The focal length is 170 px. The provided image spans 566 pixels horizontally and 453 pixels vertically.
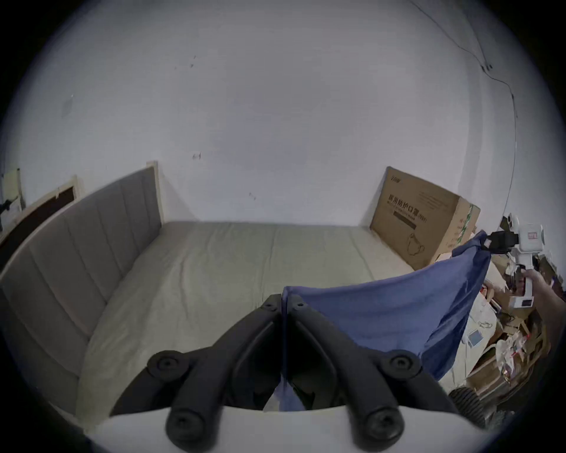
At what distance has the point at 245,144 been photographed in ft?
2.727

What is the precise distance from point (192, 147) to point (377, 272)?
1.179 metres

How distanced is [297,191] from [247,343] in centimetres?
99.1

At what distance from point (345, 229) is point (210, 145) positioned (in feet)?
3.341

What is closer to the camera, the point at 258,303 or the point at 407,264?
the point at 258,303

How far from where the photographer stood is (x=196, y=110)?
2.230ft

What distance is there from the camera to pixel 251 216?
1.032 m

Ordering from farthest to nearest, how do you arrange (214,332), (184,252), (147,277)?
(184,252), (147,277), (214,332)

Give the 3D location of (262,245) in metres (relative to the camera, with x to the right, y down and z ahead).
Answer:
(-0.103, 0.091, 0.833)

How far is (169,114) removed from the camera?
2.128ft

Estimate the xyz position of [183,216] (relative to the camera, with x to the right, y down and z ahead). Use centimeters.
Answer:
(-63.8, -6.6, 94.8)

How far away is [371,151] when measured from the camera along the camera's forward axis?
95.5 cm

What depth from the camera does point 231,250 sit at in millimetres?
761

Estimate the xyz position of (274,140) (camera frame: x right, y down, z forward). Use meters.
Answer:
(-0.047, -0.481, 0.847)

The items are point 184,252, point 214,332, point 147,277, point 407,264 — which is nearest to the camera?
point 214,332

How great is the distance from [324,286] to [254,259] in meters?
0.319

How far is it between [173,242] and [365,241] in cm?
112.7

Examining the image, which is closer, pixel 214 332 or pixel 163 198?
pixel 214 332

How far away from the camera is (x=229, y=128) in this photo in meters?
0.770

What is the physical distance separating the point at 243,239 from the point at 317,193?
1.788 feet

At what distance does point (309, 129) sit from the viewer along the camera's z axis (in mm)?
844

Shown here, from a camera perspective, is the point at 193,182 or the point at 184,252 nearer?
the point at 184,252

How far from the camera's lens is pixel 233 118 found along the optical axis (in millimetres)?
748
